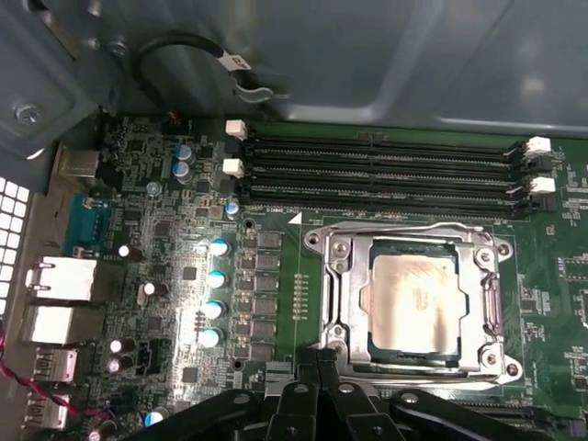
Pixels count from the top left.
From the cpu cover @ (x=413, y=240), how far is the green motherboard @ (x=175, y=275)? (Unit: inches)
4.6 inches
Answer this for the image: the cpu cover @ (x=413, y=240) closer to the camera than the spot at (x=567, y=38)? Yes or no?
no
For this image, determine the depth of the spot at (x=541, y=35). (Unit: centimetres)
12.8 centimetres
